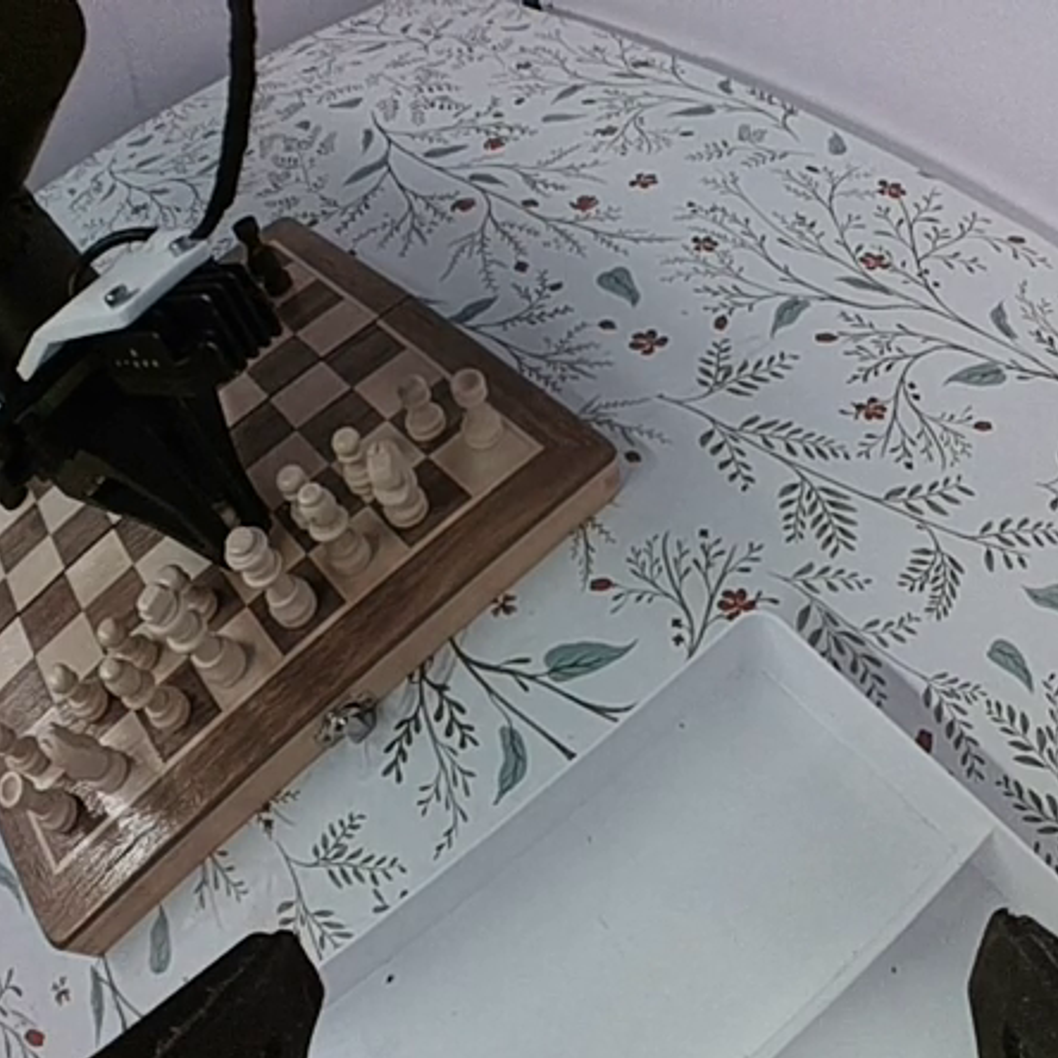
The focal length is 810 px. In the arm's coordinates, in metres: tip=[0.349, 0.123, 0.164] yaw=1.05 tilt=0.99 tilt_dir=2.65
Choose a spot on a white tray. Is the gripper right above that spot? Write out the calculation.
White tray: at (711, 940)
Where the gripper would land: (669, 997)
Error right in the image: about 0.014 m
Error up in the image: about 0.018 m
Image right, in the arm's axes = (cos(yaw), sin(yaw)) = (cos(1.05), sin(1.05)) = (0.498, 0.867)
Image up, in the arm's axes = (-sin(yaw), cos(yaw)) = (-0.867, 0.498)
Move = error right * image right + error up * image up = 0.014 * (0.498, 0.867) + 0.018 * (-0.867, 0.498) = (-0.009, 0.021) m
New position = tip + move = (0.349, 0.123) + (-0.009, 0.021) = (0.340, 0.144) m
Length of the move = sqrt((-0.009)^2 + 0.021^2) = 0.023 m
Lined up (within 0.02 m)? 0.023 >= 0.02, so no
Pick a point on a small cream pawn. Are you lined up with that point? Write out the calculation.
Small cream pawn: at (468, 387)
Where the gripper would land: (669, 997)
Error right in the image: about -0.063 m
Error up in the image: about 0.202 m
Image right, in the arm's axes = (cos(yaw), sin(yaw)) = (cos(1.05), sin(1.05)) = (0.498, 0.867)
Image up, in the arm's axes = (-sin(yaw), cos(yaw)) = (-0.867, 0.498)
Move = error right * image right + error up * image up = -0.063 * (0.498, 0.867) + 0.202 * (-0.867, 0.498) = (-0.207, 0.046) m
New position = tip + move = (0.349, 0.123) + (-0.207, 0.046) = (0.142, 0.169) m
Length of the move = sqrt((-0.207)^2 + 0.046^2) = 0.212 m
Lined up (within 0.02 m)? 0.212 >= 0.02, so no
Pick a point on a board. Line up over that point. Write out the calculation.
Board: at (17, 608)
Where the gripper would land: (669, 997)
Error right in the image: about -0.282 m
Error up in the image: about 0.137 m
Image right, in the arm's axes = (cos(yaw), sin(yaw)) = (cos(1.05), sin(1.05)) = (0.498, 0.867)
Image up, in the arm's axes = (-sin(yaw), cos(yaw)) = (-0.867, 0.498)
Move = error right * image right + error up * image up = -0.282 * (0.498, 0.867) + 0.137 * (-0.867, 0.498) = (-0.259, -0.176) m
New position = tip + move = (0.349, 0.123) + (-0.259, -0.176) = (0.090, -0.053) m
Length of the move = sqrt((-0.259)^2 + (-0.176)^2) = 0.313 m
Lined up already (within 0.02 m)? 0.313 >= 0.02, so no
